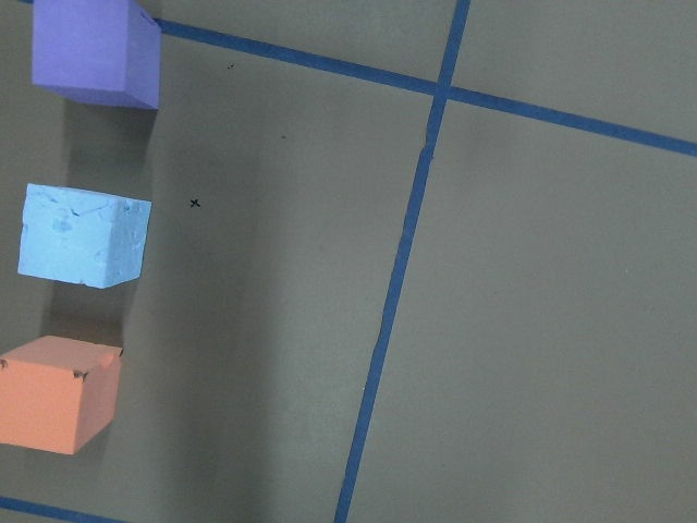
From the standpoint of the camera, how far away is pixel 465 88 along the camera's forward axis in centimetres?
38.6

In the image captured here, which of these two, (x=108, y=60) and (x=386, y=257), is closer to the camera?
(x=108, y=60)

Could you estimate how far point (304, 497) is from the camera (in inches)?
16.33

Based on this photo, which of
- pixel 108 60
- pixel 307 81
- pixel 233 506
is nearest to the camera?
pixel 108 60

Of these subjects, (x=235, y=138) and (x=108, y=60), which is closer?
(x=108, y=60)

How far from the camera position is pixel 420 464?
0.41 meters

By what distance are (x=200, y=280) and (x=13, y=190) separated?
0.16 m

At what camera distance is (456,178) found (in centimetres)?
39.3

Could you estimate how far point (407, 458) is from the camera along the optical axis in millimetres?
414

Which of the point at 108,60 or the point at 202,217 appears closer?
the point at 108,60

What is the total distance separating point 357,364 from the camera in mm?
405

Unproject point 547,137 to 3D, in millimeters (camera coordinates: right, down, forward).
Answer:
(153, -95, 391)

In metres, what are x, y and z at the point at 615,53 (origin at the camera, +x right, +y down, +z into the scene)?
(0.205, -0.158, 0.386)

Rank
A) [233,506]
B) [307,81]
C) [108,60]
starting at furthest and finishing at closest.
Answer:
[233,506] > [307,81] > [108,60]

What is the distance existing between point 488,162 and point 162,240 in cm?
26.1

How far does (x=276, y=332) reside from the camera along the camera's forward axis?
40.1 cm

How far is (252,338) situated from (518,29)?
315 mm

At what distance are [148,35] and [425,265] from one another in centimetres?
26.2

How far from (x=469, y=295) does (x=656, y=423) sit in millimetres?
191

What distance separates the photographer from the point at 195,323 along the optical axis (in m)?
0.40

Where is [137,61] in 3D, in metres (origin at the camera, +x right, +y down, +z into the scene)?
(-0.143, -0.134, 0.339)

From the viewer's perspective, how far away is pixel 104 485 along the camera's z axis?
41.0cm

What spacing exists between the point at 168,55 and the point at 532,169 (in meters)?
0.29
